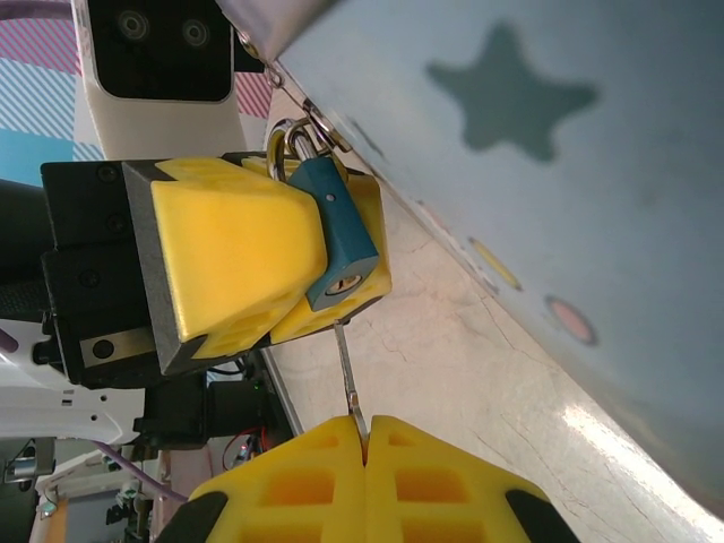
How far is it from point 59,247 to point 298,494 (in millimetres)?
103

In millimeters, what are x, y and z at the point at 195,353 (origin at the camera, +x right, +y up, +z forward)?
(-40, -20, 109)

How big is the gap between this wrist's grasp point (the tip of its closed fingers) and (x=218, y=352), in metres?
0.050

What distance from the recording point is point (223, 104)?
155mm

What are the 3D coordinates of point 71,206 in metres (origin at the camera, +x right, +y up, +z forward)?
(-0.082, 0.019, 0.127)

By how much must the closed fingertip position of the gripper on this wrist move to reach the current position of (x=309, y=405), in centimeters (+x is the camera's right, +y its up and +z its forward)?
(-4.6, -8.9, 32.3)

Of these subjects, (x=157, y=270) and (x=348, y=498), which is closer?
(x=348, y=498)

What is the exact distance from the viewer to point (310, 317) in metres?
0.118

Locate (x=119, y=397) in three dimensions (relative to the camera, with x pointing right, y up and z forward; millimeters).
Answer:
(-223, -117, 415)

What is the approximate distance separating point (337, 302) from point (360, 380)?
0.233 metres

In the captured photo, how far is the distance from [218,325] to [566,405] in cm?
14.2

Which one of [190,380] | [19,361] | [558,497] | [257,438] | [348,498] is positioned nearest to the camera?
[348,498]

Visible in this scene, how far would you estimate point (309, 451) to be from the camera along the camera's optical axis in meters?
0.075

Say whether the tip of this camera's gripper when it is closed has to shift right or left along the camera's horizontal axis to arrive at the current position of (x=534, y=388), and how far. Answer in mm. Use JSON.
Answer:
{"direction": "right", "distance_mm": 73}

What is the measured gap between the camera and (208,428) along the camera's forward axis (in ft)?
1.548

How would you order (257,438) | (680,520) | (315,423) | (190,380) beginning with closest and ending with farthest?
1. (680,520)
2. (315,423)
3. (190,380)
4. (257,438)

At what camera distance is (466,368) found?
0.225m

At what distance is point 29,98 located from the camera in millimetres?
583

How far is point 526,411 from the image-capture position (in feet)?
0.620

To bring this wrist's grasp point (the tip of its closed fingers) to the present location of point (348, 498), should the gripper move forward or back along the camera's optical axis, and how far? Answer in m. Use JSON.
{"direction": "back", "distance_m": 0.031}

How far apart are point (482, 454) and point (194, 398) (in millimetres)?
345

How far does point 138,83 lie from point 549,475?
20.6 cm

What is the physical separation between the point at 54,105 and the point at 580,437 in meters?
0.716

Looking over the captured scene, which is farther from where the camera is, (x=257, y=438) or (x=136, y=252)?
(x=257, y=438)

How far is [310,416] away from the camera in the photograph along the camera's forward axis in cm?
41.0

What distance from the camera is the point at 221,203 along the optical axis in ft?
0.290

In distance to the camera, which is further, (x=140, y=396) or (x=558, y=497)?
(x=140, y=396)
